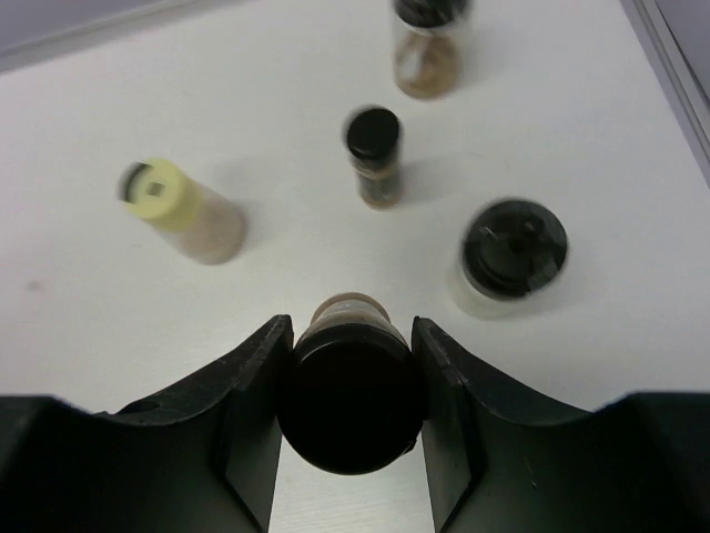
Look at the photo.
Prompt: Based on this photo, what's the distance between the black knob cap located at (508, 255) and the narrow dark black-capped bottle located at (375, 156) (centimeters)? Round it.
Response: Just about 11cm.

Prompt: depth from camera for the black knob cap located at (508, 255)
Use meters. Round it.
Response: Its depth is about 0.26m.

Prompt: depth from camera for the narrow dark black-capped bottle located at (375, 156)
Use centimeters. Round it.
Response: The camera is 30cm from the narrow dark black-capped bottle located at (375, 156).

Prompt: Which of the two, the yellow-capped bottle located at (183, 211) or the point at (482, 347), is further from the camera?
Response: The point at (482, 347) sits farther back.

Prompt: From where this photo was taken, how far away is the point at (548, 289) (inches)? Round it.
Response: 14in.

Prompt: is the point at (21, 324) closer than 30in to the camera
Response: yes

